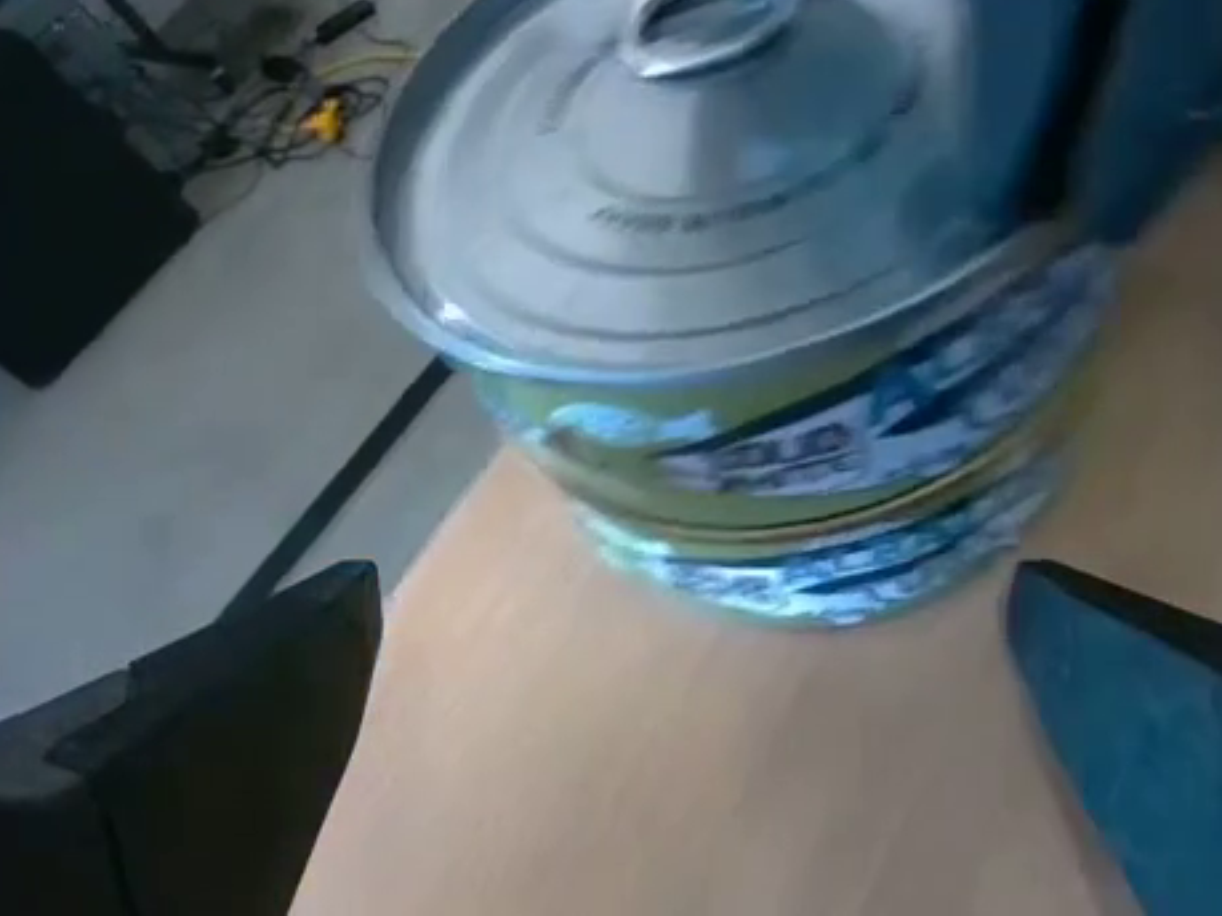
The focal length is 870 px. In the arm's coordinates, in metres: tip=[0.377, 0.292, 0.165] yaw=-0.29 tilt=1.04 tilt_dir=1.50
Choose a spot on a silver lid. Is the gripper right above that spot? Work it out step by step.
Silver lid: pixel (672, 201)
Spot straight below the gripper: (702, 595)
Offset right in the picture: about 0.012 m (as if seen from straight overhead; perspective puts the point's pixel left of the landing spot)
Offset up in the picture: about 0.015 m
Picture right, in the arm's axes = (cos(yaw), sin(yaw)) = (cos(-0.29), sin(-0.29)) = (0.958, -0.286)
Picture up, in the arm's axes = (-sin(yaw), cos(yaw)) = (0.286, 0.958)
Move = offset right * picture right + offset up * picture up = 0.012 * (0.958, -0.286) + 0.015 * (0.286, 0.958) = (0.016, 0.011) m
New position = tip + move = (0.377, 0.292) + (0.016, 0.011) = (0.393, 0.303) m
Length of the move = sqrt(0.016^2 + 0.011^2) = 0.019 m
Lined up (within 0.02 m)? 0.019 < 0.02, so yes
